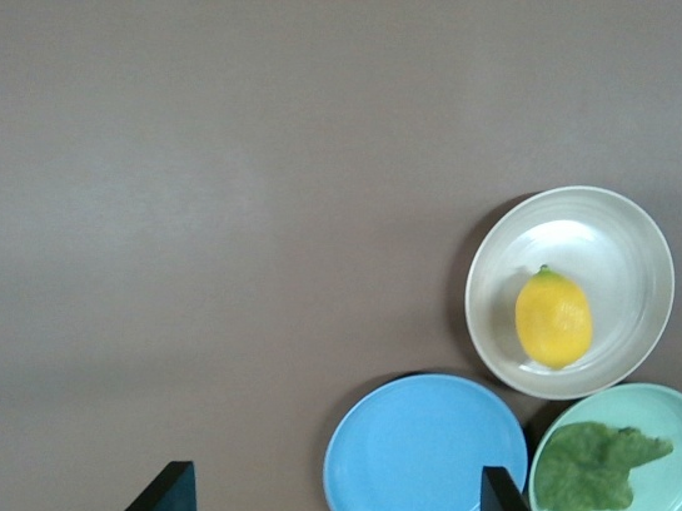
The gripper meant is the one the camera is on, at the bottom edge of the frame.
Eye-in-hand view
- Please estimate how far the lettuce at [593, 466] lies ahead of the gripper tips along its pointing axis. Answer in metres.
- The lettuce at [593, 466]: 0.320 metres.
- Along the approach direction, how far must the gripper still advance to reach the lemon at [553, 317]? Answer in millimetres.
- 250 millimetres.
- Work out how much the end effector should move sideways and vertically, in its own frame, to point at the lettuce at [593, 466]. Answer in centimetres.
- The gripper should go 24.0 centimetres right and 13.1 centimetres down.
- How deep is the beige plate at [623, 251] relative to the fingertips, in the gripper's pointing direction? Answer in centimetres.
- 29.9 centimetres or so.
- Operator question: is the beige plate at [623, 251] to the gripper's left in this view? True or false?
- false
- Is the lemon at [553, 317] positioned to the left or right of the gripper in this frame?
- Should be right.
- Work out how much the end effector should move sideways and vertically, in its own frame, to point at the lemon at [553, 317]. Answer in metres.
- To center the lemon at [553, 317] on the tool axis, the gripper moves 0.166 metres right and 0.031 metres up.
